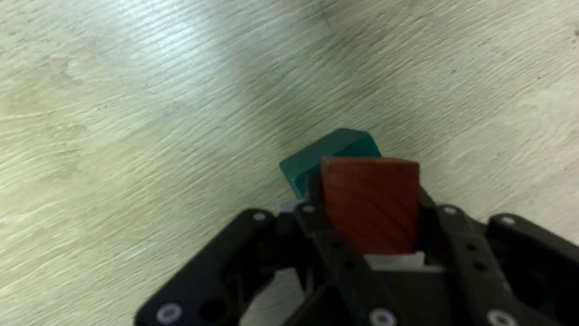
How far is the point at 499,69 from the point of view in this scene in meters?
0.244

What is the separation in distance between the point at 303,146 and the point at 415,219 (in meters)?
0.102

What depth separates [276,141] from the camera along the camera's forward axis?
219mm

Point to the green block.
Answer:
(324,151)

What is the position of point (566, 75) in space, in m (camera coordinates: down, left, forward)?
(-0.069, -0.212, 0.257)

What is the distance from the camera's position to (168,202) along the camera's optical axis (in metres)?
0.210

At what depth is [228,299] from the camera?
0.084 metres

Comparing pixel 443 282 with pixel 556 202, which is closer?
pixel 443 282

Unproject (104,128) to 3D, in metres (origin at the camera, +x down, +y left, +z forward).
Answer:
(-0.021, 0.111, 0.197)

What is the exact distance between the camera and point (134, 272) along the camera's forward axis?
0.213 meters

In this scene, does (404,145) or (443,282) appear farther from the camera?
(404,145)

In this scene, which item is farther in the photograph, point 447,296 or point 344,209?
point 344,209

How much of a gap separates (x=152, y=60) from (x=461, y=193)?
0.235m

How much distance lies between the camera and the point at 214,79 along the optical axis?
0.205 m

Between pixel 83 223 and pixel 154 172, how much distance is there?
0.172 ft

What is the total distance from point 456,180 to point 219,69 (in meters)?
0.189

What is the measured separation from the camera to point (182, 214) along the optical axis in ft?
0.700

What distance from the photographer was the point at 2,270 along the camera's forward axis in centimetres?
19.9

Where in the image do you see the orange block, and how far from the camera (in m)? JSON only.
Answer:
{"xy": [372, 206], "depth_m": 0.138}
